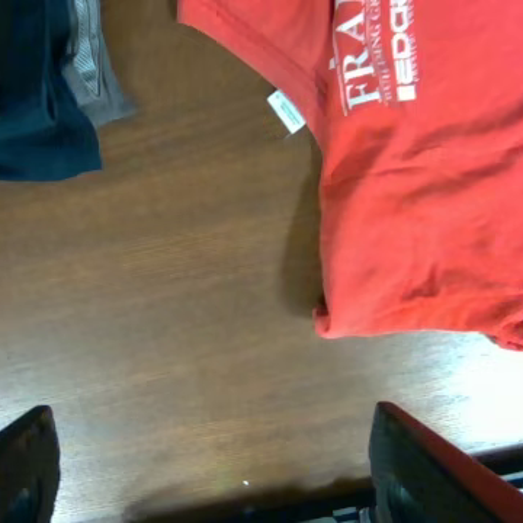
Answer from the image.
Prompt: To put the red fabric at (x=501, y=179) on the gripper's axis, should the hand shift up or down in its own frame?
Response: down

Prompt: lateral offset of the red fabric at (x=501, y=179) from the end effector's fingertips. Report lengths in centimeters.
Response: right by 22.8 centimetres

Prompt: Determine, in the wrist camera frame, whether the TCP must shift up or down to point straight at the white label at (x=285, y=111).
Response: up

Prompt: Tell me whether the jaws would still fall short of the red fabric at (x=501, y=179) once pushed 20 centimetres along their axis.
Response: yes

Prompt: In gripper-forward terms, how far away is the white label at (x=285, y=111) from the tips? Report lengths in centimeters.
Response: 30.7 centimetres

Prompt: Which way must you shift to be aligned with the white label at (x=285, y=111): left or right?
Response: right

